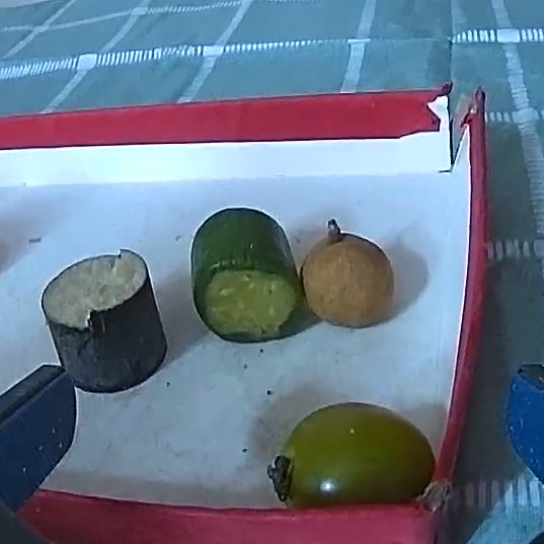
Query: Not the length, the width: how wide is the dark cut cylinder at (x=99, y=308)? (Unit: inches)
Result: 1.3 inches
